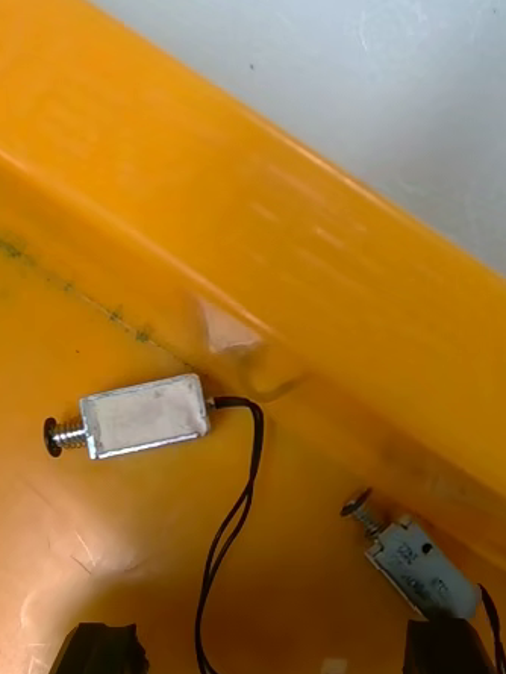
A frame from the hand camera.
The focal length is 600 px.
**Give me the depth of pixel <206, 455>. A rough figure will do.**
I'd estimate 110 millimeters.

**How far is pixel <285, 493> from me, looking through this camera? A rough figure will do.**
Maybe 110 millimeters.

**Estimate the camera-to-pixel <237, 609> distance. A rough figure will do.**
The depth is 107 millimeters.

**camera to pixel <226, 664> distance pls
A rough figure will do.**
Approximately 106 millimeters.

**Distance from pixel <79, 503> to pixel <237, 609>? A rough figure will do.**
35 millimeters

